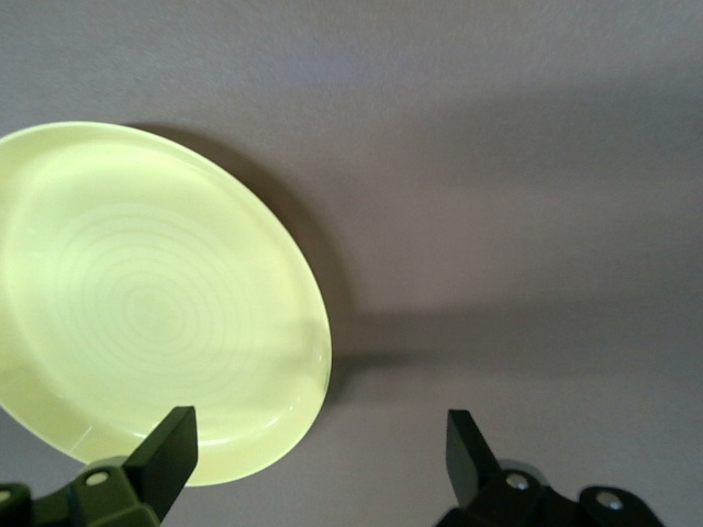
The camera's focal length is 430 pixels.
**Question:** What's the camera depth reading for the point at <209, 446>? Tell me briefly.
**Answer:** Estimated at 225 mm.

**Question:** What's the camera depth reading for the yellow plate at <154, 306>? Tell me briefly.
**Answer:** Estimated at 202 mm.

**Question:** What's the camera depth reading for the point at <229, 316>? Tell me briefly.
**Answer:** Estimated at 198 mm.

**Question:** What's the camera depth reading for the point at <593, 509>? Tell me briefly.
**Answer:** Estimated at 93 mm.

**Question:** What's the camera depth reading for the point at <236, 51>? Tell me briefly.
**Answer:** Estimated at 157 mm.

